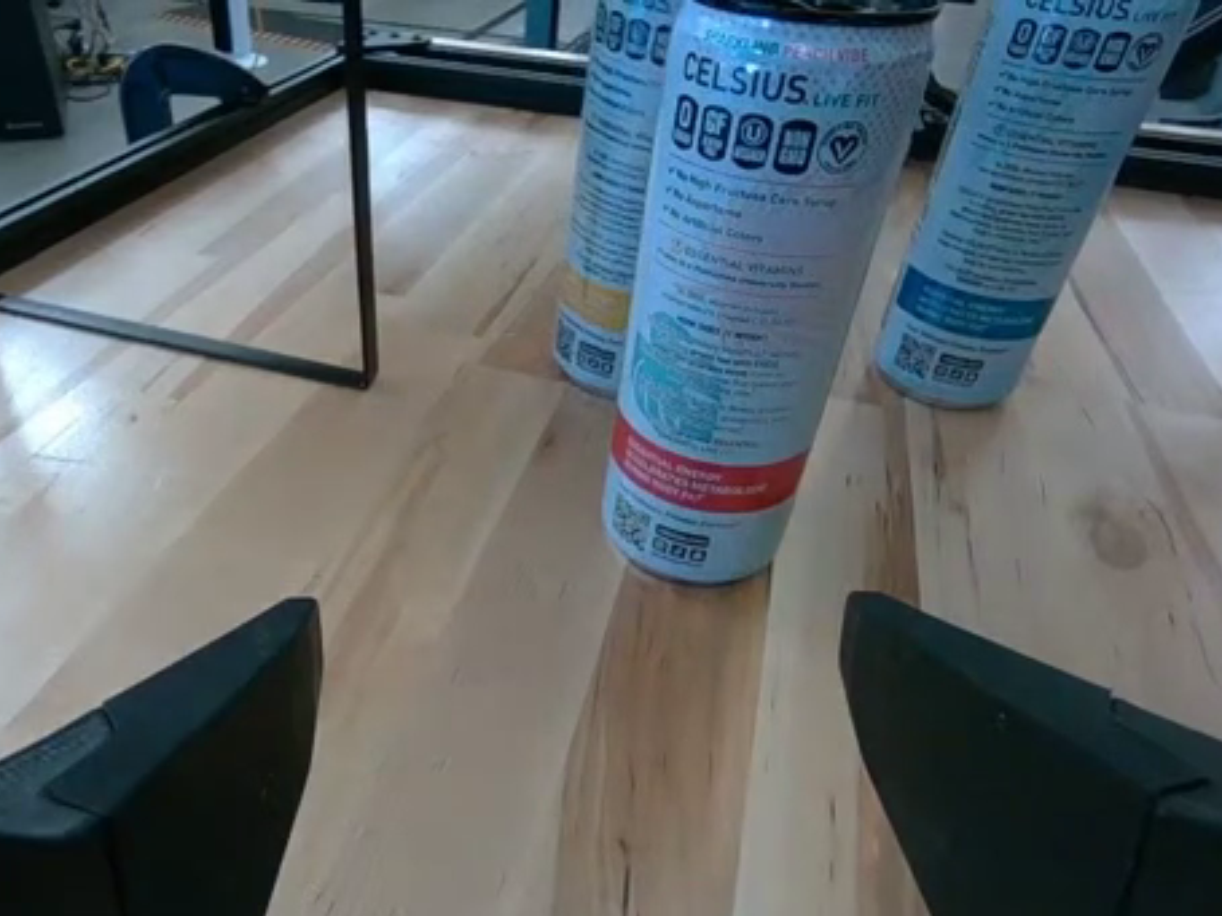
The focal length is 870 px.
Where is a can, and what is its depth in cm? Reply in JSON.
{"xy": [796, 76], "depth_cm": 17.2}
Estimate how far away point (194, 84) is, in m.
0.563
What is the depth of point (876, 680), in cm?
9.6
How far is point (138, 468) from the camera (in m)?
0.300
